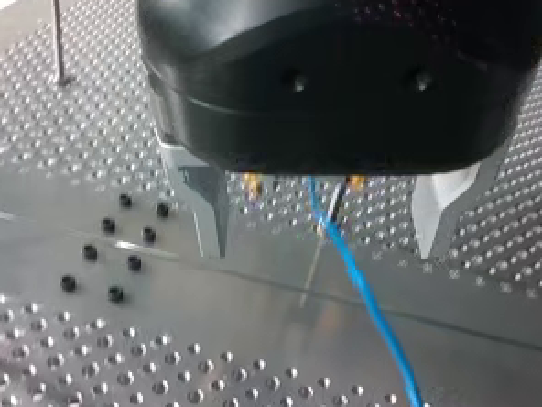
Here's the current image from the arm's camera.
Q1. closer one? the thin post at pixel (334, 202) / the surface at (0, 96)
A. the thin post at pixel (334, 202)
B. the surface at (0, 96)
A1. A

Q2. I'm wondering how far the thin post at pixel (334, 202) is from the surface at (173, 319).
A. 8 cm
B. 12 cm
C. 17 cm
A2. C

Q3. How far away from the viewer does the surface at (240, 209) sit?
A. 44 cm
B. 143 cm
C. 257 cm
D. 80 cm
A3. A

Q4. Can you tell if the surface at (317, 266) is more than 30 cm away from the camera?
A. No
B. Yes
A4. B

Q5. Quick one: depth of the surface at (112, 378)?
A. 30 cm
B. 18 cm
C. 49 cm
D. 11 cm
A5. A

